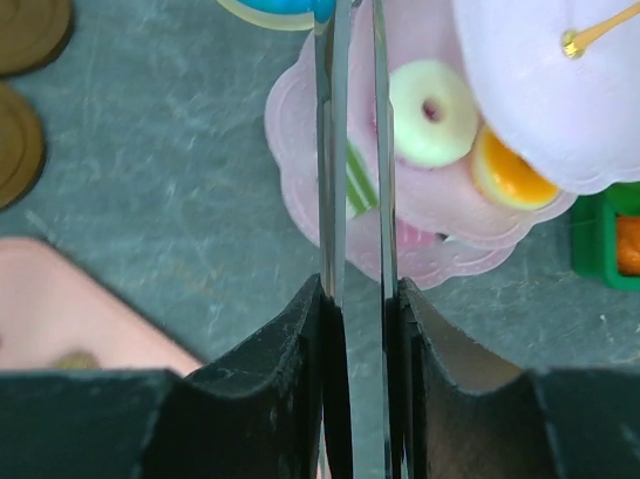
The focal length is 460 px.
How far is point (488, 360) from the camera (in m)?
0.083
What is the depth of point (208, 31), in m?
0.391
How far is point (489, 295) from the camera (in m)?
0.435
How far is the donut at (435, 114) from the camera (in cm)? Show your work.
True size ~ 6.9 cm
Opposite edges: (429, 60), (440, 166)
Size in pixels = sqrt((440 - 429)**2 + (166 - 60)**2) = 107 px
Depth = focal length * true size / size in pixels = 460 * 6.9 / 107 = 29.7 cm
